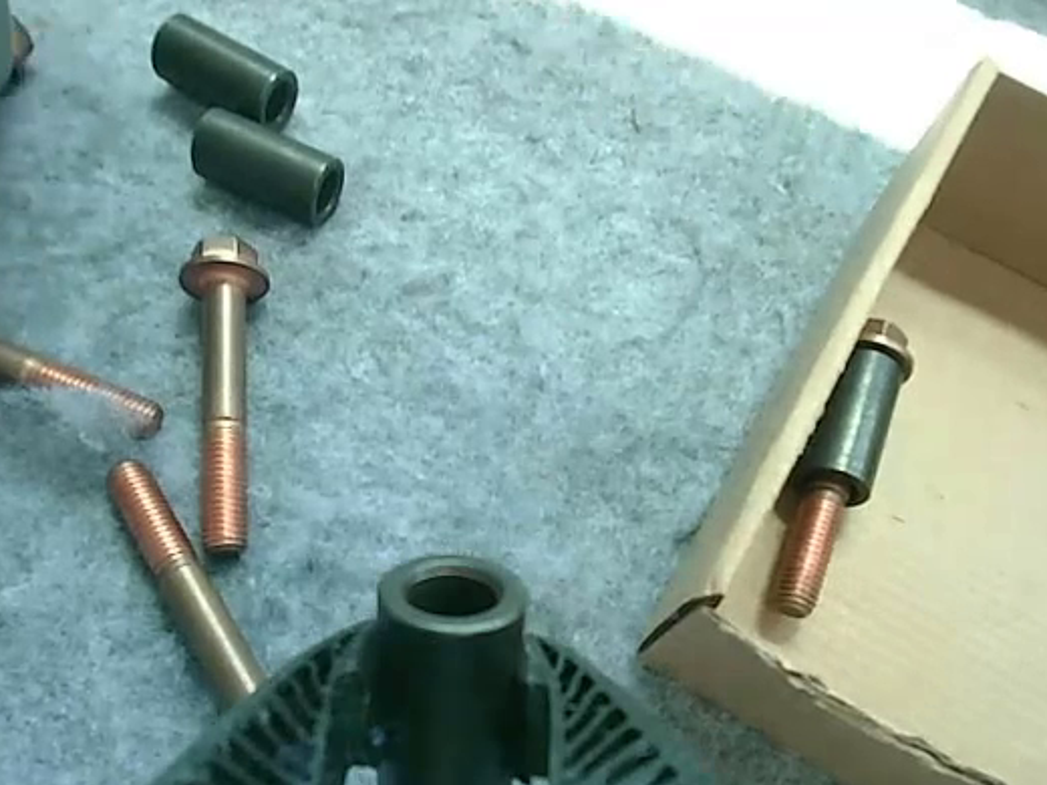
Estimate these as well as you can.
Operator: Suppose you trimmed away the left half of the picture. Would most of the cardboard box located at (977, 626) remain?
Robot: Yes.
Operator: If you counted objects on each side of the photo's vertical midline, which side's count, left or right, would leave out the loose bolt located at (226, 393)?
Robot: Right.
